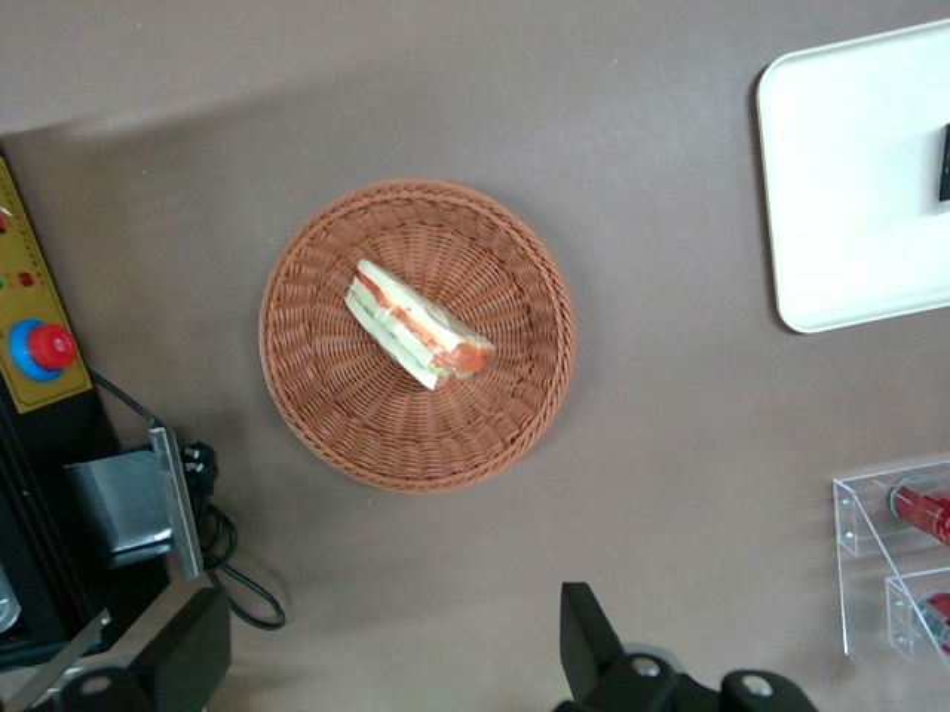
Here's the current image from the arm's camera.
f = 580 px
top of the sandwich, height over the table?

0.121 m.

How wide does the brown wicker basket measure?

0.289 m.

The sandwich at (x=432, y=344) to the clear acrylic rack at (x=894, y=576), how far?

0.584 m.

